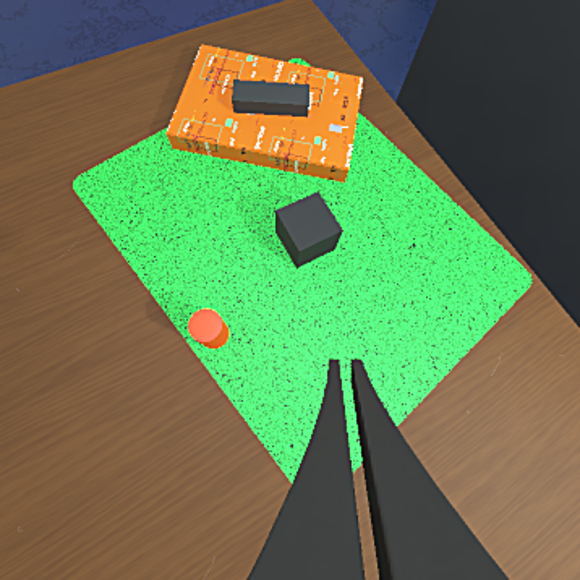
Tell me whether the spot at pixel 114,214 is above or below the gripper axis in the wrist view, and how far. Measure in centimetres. up by 1.2 centimetres
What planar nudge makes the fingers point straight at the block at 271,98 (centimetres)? left by 5.9 centimetres, up by 12.8 centimetres
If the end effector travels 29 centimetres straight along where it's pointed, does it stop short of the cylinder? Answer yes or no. no
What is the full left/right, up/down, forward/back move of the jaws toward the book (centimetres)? left by 6.3 centimetres, up by 9.1 centimetres, forward by 29.9 centimetres
